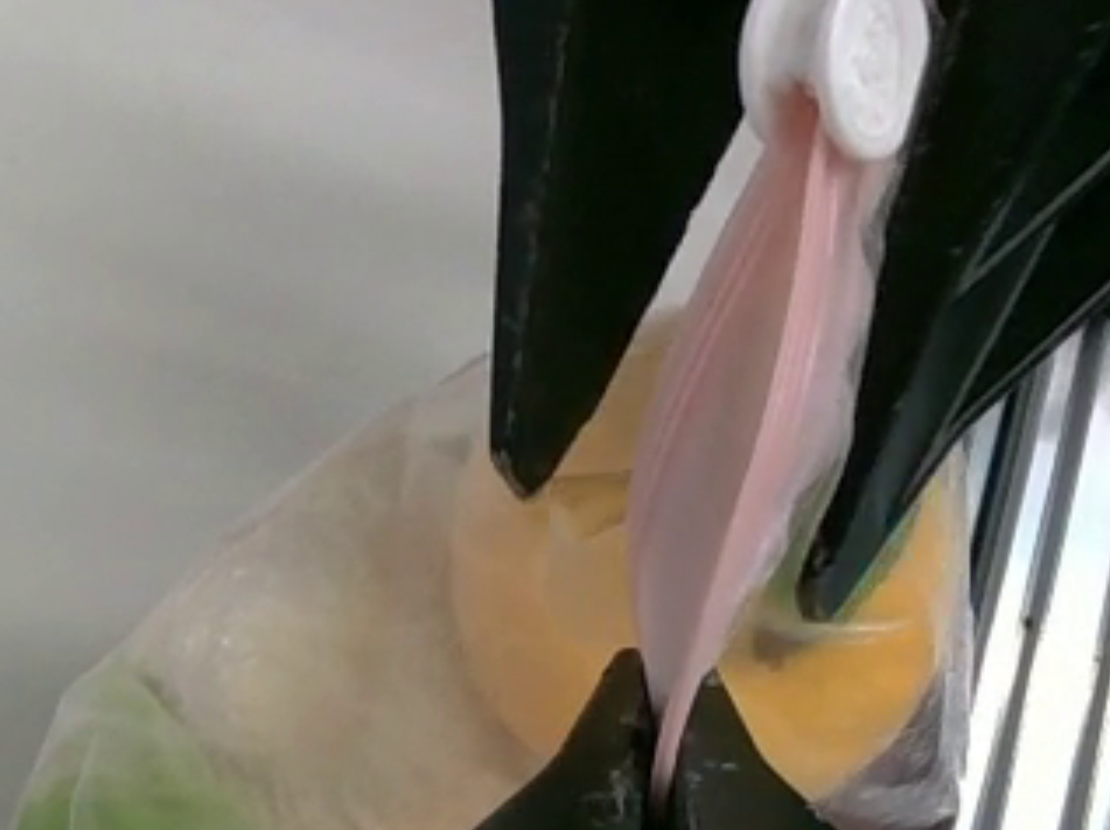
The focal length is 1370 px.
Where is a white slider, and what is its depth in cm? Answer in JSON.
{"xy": [835, 40], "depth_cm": 11.6}
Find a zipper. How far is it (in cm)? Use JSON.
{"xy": [751, 348], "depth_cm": 12.4}
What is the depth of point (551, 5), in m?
0.146
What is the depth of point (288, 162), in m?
0.455
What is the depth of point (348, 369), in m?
0.441
